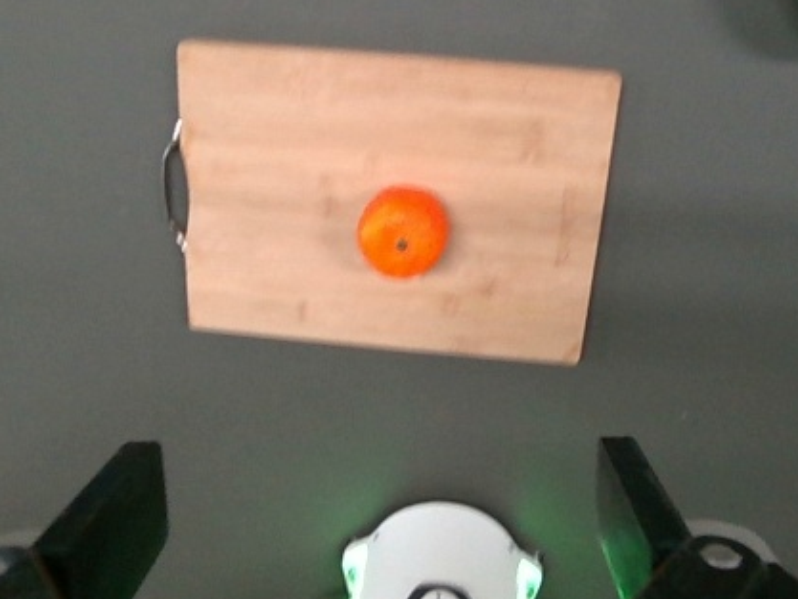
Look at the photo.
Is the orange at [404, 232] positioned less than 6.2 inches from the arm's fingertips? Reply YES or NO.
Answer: NO
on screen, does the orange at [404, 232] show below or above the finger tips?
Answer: above
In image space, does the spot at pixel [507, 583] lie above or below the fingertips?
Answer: below
